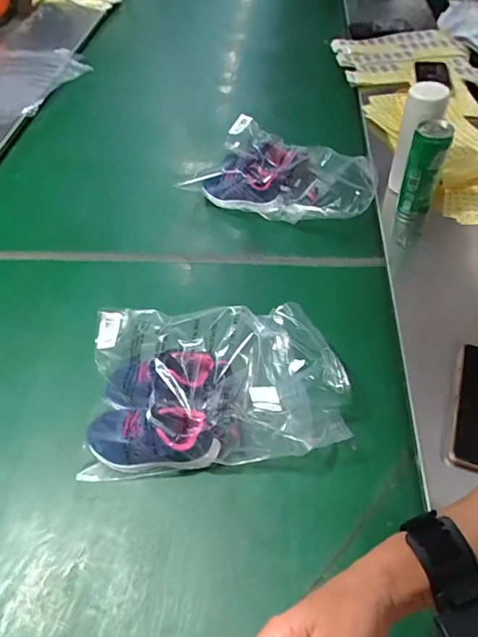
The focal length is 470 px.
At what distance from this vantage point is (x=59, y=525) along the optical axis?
529 mm

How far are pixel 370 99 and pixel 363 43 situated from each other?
0.257 m

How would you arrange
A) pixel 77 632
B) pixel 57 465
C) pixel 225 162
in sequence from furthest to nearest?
pixel 225 162 → pixel 57 465 → pixel 77 632

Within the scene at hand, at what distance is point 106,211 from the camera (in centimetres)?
92.8

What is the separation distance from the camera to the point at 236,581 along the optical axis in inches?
19.01

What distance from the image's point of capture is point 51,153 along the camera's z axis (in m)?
0.959

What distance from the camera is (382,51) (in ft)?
3.919

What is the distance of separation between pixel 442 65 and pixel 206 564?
1.189 m

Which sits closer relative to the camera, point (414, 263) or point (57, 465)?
point (57, 465)

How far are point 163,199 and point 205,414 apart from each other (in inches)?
19.38

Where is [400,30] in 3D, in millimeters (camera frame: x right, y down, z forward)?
(428, -761, 1249)

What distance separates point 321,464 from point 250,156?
55.2 cm

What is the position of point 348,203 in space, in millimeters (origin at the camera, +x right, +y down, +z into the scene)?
(184, -194, 793)

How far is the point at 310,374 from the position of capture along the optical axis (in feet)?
1.806

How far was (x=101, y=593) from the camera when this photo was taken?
1.567 ft

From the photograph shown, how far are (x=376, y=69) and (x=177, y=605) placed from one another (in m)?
1.178

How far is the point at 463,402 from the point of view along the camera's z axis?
1.753 feet

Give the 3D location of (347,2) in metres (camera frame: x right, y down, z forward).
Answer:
(0.355, -1.030, 1.539)

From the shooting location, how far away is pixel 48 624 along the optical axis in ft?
1.486

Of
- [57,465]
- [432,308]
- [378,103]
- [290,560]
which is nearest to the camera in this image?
[290,560]

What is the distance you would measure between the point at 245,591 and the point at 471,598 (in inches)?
9.41

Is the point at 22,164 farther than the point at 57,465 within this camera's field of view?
Yes

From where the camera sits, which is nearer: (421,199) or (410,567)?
(410,567)
